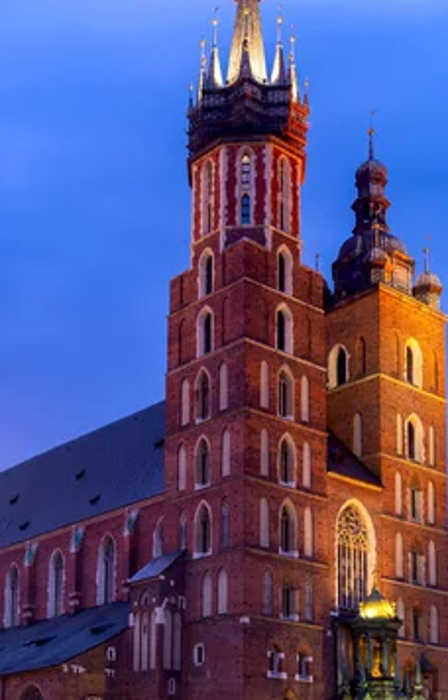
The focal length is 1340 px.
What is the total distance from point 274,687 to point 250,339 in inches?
623

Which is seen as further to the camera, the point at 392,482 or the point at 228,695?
the point at 392,482

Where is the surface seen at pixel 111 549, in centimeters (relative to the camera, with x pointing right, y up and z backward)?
(-602, -1063, -7109)

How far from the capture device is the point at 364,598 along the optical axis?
208 feet

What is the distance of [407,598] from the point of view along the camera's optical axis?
220 ft

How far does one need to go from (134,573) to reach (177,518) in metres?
5.55

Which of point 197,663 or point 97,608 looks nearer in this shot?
point 197,663

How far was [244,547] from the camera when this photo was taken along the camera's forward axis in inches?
2302

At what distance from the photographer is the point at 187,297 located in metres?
67.2

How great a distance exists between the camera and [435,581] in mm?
69017

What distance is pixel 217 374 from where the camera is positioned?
63.5m

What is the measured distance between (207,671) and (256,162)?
25.3 m

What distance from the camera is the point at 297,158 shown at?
6948cm

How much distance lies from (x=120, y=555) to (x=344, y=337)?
1649 cm

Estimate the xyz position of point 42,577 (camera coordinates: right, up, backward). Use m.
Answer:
(-10.46, -13.05, -76.45)

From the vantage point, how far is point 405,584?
66759mm

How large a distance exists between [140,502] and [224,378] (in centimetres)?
951

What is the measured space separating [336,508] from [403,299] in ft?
41.9

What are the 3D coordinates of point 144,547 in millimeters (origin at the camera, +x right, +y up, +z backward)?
(-4016, -9981, -67452)

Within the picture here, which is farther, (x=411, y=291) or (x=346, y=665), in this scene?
(x=411, y=291)

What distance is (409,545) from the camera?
2678 inches
